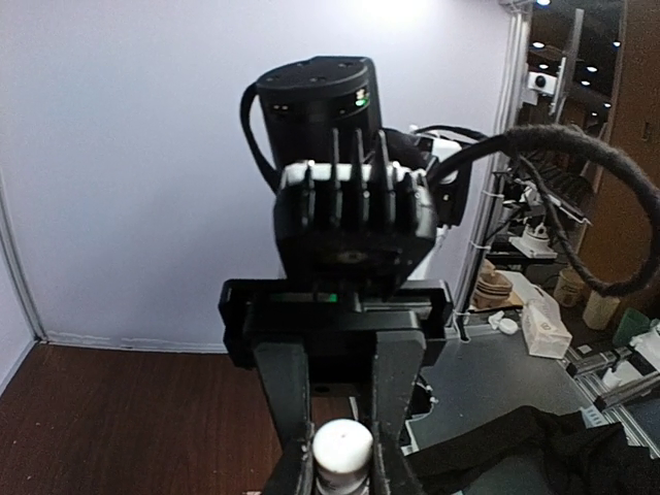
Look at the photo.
Please tell me the depth of the spot at pixel (560, 437) as seen from the camera. Give it in cm. Number only.
41
Can you see whether the spot at pixel (289, 389) or the spot at pixel (503, 416) is farther from the camera?
spot at pixel (503, 416)
Find the distance between the spot at pixel (377, 191) and the camera. Give it in cm. Number only.
7
i need the depth for the spot at pixel (108, 418)
Give it in cm. Number only.
46
Please tell me the depth of the spot at pixel (416, 439) as seen from the camera. Give it in cm. Number only.
50
